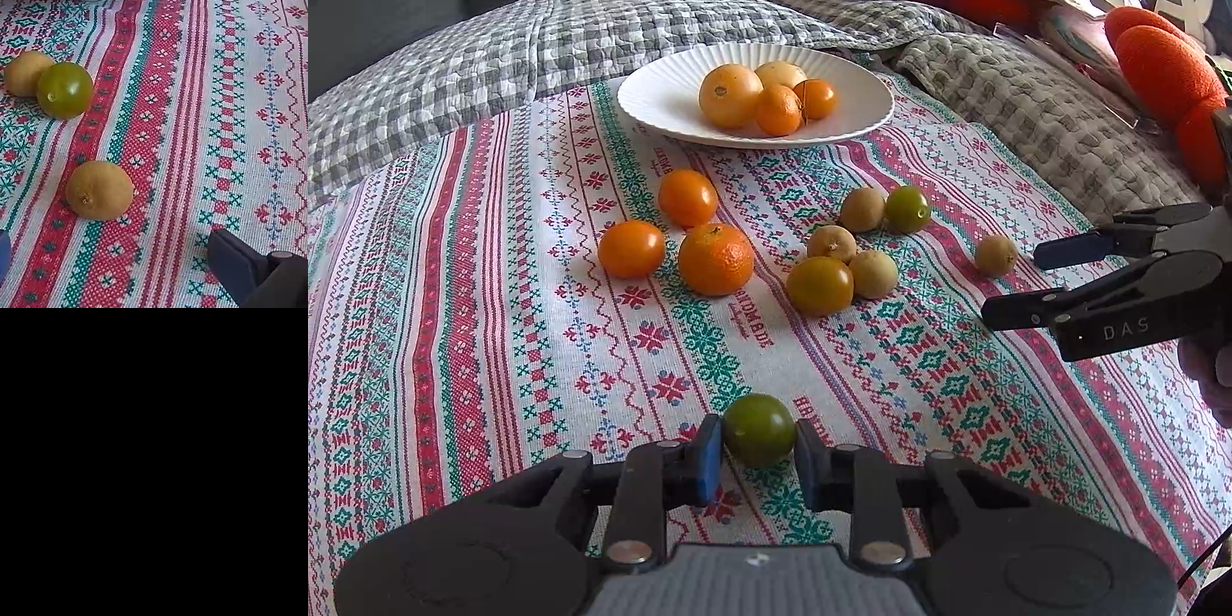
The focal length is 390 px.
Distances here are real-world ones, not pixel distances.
How far would I have to move to get from the spot at (7,78) to the spot at (185,170) in a straight line? No need to be exact. Answer: Roughly 11cm
Depth reading at the spot at (111,200)? No need to be exact. Answer: Roughly 15cm
What's the camera depth reading for the spot at (185,170)? No need to be exact. Answer: Roughly 18cm
